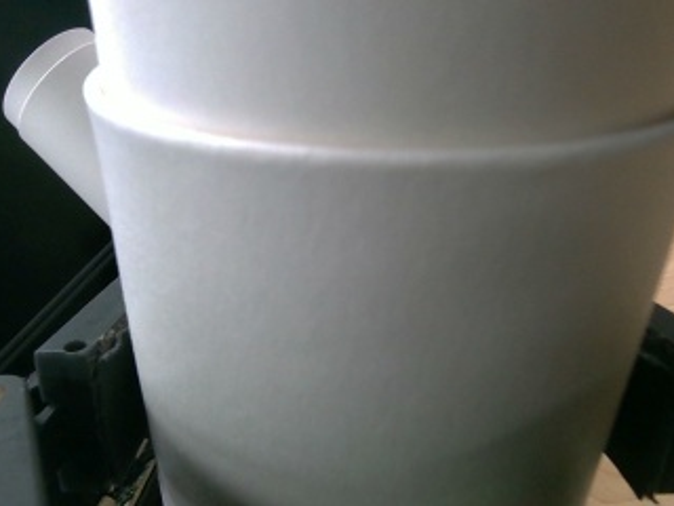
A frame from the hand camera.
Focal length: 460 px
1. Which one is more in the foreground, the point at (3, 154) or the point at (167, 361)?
point at (167, 361)
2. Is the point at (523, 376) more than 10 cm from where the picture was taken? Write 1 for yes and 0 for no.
0
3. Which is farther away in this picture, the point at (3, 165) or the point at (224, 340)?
point at (3, 165)
